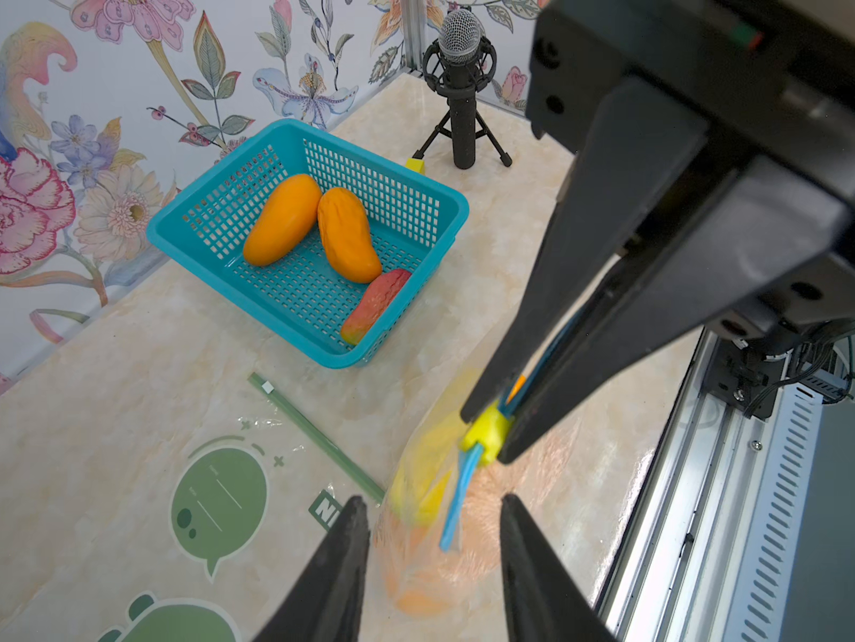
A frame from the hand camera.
Ignoring sideways offset, the yellow zipper slider is ahead of the fingertips along the gripper's pointing direction by 1.2cm.
To line the gripper up with the yellow zipper slider, it needs to move 1.4cm right.
